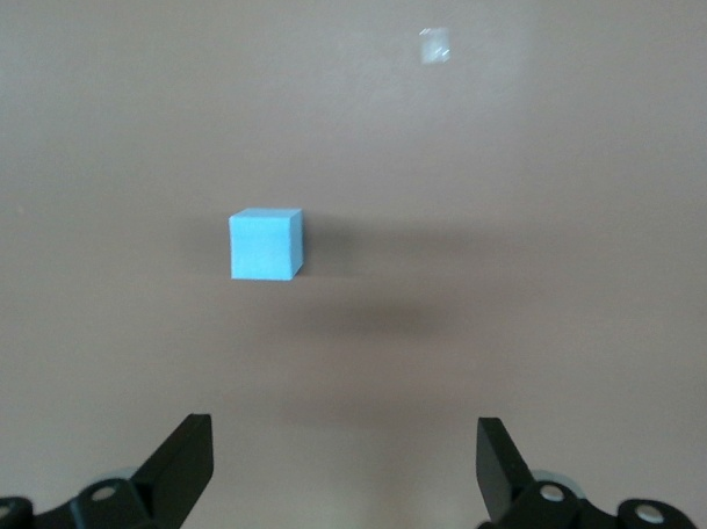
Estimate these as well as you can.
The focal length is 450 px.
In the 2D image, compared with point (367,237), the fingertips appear lower.
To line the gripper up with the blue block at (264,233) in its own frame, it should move 9.2 centimetres to the left and 6.0 centimetres up.
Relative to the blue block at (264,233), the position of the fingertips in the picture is lower.
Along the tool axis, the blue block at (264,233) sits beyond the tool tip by 25.6 centimetres.
